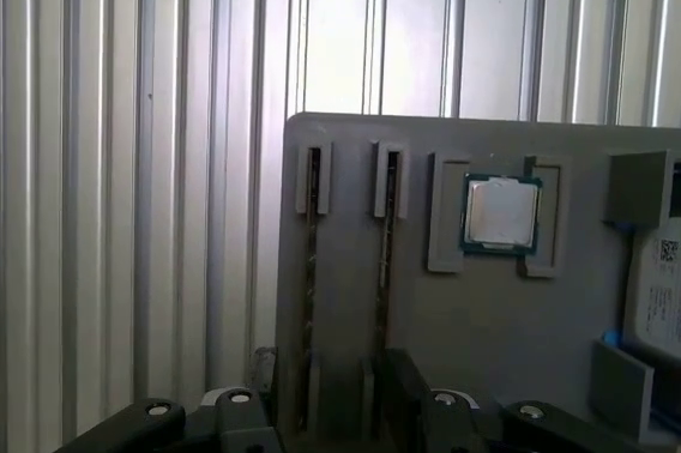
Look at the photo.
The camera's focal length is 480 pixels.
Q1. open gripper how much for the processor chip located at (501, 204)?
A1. 3.4 centimetres

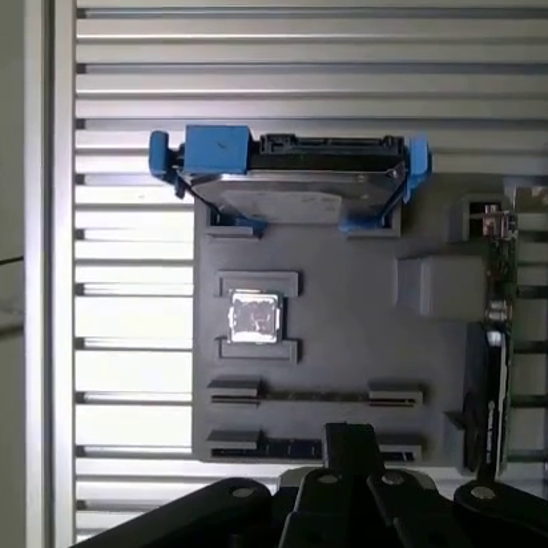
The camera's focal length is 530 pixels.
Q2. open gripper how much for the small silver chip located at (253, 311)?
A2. 3.6 centimetres

